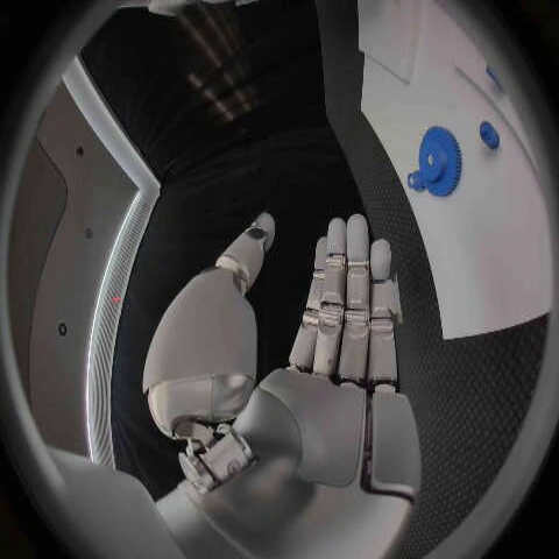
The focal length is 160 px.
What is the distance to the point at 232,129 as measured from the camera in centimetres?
107.0

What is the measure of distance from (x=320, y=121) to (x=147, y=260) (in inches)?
69.55

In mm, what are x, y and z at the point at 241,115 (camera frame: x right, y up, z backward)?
(-322, 1043, -979)

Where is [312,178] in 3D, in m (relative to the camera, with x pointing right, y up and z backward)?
(0.185, 0.501, -0.895)

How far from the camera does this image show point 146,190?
1.301 metres

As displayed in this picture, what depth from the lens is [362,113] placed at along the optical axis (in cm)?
25.4

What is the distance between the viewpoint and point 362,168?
33.6 centimetres

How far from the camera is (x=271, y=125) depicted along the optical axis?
1044 millimetres

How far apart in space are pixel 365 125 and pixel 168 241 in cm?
142.9

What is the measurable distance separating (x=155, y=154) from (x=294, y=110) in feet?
4.711

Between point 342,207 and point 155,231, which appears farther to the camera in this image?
point 155,231

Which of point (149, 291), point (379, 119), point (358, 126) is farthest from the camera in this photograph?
point (149, 291)

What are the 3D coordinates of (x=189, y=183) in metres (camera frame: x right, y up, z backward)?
(-0.889, 0.745, -1.265)

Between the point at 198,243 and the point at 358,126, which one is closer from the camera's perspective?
the point at 358,126

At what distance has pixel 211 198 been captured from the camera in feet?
3.595

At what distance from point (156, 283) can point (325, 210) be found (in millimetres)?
1292

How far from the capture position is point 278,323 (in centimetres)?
69.7

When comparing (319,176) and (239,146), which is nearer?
(319,176)

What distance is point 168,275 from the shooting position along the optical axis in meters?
1.015

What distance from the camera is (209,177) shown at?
118.6 cm

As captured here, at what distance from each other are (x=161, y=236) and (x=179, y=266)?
0.466 m

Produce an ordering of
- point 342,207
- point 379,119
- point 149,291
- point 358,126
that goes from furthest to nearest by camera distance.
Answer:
point 149,291 → point 342,207 → point 358,126 → point 379,119

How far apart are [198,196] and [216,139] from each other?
452 mm
